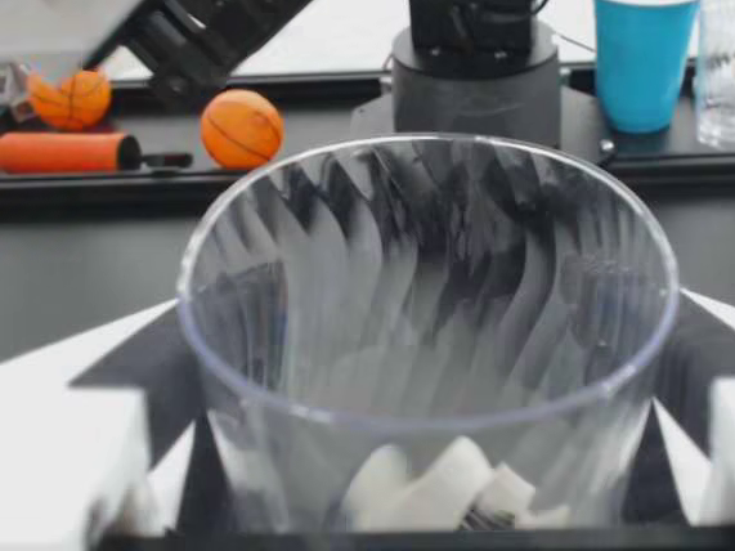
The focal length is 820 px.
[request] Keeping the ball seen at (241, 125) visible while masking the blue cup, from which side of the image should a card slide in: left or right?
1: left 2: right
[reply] 2
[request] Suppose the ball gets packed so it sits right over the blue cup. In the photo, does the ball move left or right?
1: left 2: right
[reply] 2
